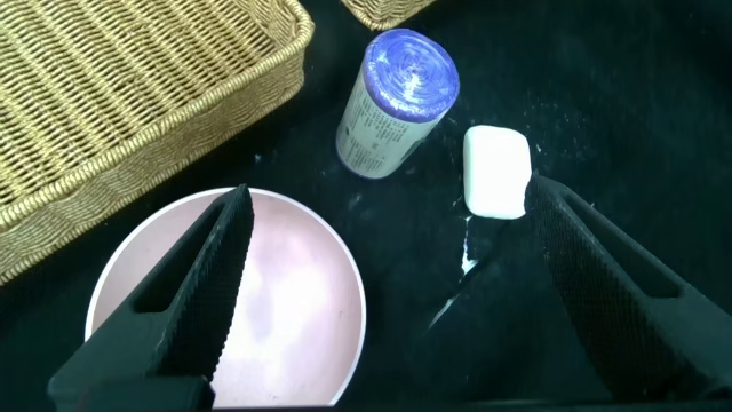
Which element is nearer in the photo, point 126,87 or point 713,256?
point 126,87

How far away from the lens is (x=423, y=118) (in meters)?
0.228

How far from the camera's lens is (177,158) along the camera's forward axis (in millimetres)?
276

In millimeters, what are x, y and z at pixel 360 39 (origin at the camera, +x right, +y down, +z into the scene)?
(2, -164, 366)

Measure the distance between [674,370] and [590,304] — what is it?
0.92 inches

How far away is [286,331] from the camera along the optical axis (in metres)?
0.273

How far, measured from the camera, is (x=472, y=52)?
1.290 ft

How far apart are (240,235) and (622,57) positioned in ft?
1.716

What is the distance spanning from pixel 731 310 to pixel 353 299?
1.316 ft

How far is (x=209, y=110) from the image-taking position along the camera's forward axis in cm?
25.1

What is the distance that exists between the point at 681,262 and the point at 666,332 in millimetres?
413

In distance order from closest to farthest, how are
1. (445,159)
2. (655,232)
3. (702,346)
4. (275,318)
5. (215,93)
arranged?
(702,346) → (215,93) → (275,318) → (445,159) → (655,232)

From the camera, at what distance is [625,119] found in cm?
41.5

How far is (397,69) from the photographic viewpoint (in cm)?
22.7

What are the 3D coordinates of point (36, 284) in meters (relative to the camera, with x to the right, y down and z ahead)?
(-0.221, 0.055, 0.251)

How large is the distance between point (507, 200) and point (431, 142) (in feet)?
0.285

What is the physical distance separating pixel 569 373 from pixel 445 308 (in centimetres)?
12.4

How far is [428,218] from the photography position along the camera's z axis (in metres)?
0.328

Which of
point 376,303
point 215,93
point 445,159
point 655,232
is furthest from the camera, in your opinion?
point 655,232

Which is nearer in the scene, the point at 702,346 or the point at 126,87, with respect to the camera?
the point at 702,346

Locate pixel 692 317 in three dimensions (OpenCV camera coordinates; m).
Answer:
(0.063, 0.021, 0.069)

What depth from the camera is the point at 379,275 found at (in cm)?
30.4

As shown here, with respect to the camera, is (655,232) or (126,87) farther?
(655,232)
